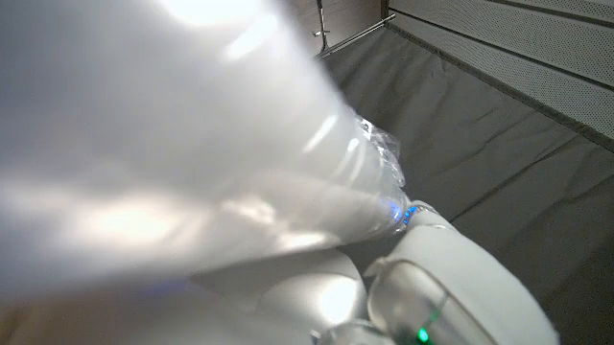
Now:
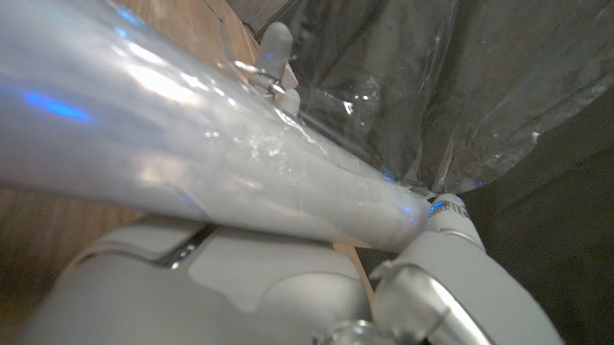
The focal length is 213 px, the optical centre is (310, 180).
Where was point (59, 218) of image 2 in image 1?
out of view
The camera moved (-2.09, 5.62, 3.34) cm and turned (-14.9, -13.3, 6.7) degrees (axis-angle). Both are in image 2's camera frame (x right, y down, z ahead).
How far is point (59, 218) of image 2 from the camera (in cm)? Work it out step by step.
Same point in image 1: out of view, so can't triangulate
Estimated depth ≈ 8.2 cm
